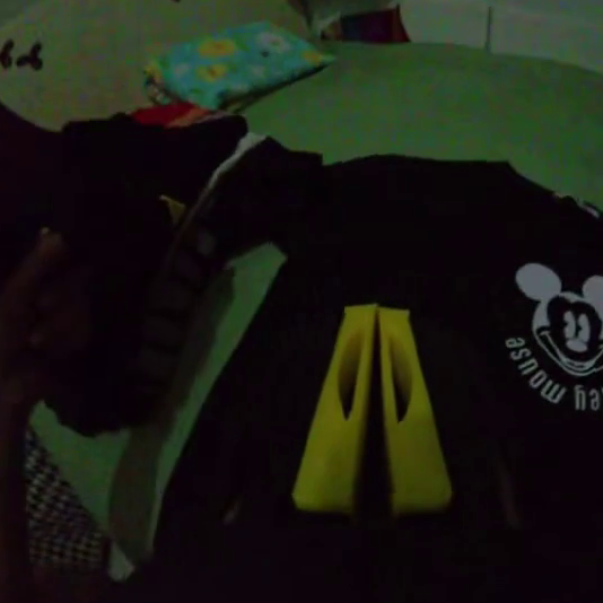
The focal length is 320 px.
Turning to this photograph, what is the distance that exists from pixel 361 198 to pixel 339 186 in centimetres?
4.8

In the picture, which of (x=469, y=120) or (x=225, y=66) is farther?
(x=225, y=66)

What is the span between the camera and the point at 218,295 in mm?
407

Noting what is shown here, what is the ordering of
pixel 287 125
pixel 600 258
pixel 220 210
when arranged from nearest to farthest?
pixel 600 258 → pixel 220 210 → pixel 287 125

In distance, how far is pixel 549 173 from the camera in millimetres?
370

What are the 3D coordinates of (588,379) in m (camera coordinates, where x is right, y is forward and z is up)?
(0.258, 0.203, -0.071)

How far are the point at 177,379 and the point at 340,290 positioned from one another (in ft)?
0.694

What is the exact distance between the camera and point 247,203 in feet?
1.402

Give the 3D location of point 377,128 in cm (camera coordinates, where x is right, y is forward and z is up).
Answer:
(13.5, 57.1, 34.7)

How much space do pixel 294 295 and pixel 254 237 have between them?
0.433 ft

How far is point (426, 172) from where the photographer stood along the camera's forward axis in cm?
41.8

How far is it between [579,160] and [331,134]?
475mm

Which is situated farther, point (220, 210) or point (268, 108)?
point (268, 108)

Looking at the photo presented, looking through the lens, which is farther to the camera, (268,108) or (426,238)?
(268,108)

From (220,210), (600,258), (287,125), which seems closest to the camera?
(600,258)

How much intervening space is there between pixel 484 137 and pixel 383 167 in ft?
0.750

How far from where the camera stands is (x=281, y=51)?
0.925 meters

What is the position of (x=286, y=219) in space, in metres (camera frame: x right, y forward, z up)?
(-0.024, 0.445, 0.114)

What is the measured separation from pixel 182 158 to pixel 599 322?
526mm

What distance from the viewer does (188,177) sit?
0.383 metres

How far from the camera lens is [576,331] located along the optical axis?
0.231 metres

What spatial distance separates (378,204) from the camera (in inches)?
15.92

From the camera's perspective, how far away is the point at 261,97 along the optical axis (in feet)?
2.952
